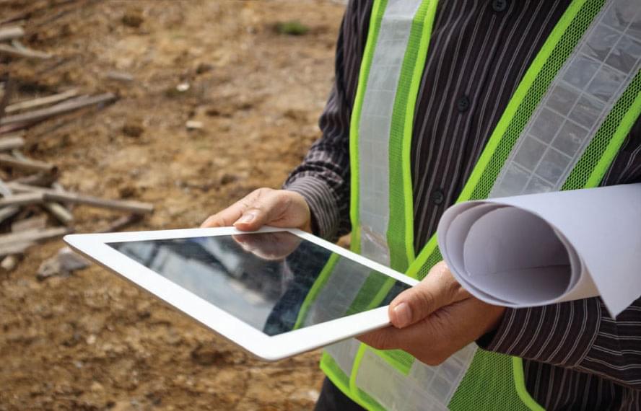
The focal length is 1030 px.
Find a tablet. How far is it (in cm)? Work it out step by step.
Position in the image: (255, 282)
Endpoints: (64, 239), (385, 308)
Span in pixels = √((385 - 64)² + (308 - 239)²) = 328 px
Actual span ≈ 24.4 cm
Depth = focal length · actual span / span in pixels = 1030 · 24.4 / 328 = 76.6 cm
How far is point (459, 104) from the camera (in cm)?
81.2
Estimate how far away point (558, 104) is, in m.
0.75
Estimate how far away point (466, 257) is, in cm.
68.3
